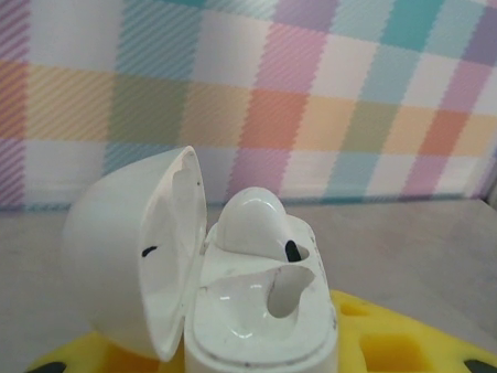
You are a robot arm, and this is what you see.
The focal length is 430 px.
The camera is separated from the white earbud at pixel 255,227 by seven centimetres.
The distance between the lens and the white charging case at pixel 127,249 is five centimetres.
In camera coordinates, the lid at pixel 134,230 has a depth of five centimetres.
